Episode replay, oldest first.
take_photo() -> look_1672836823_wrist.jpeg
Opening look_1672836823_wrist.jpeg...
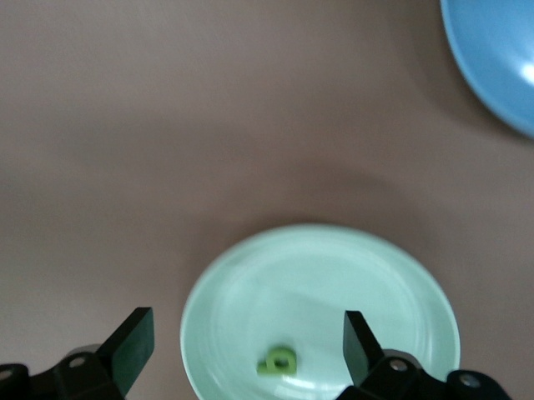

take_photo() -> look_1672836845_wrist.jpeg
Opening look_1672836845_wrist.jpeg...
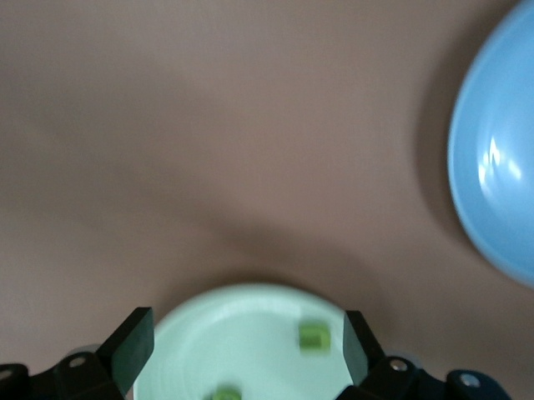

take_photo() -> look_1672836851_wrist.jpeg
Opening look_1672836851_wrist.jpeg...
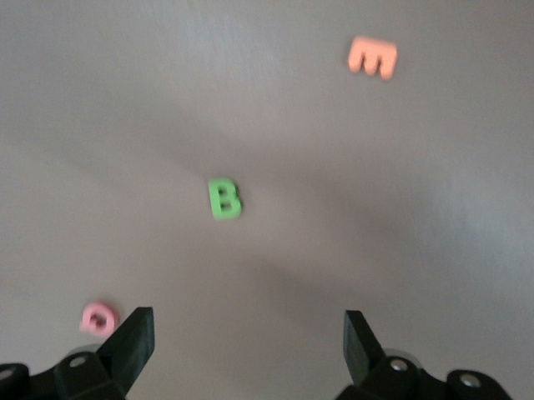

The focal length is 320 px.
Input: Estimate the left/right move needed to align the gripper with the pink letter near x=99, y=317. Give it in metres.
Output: Left: 0.163 m.
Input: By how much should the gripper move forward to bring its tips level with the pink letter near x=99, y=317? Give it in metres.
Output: 0.157 m.
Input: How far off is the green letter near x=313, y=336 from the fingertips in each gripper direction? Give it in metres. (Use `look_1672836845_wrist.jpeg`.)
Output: Right: 0.043 m, down: 0.045 m, forward: 0.076 m.
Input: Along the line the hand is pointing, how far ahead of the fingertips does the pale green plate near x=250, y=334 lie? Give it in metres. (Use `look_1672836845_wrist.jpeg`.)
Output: 0.080 m.
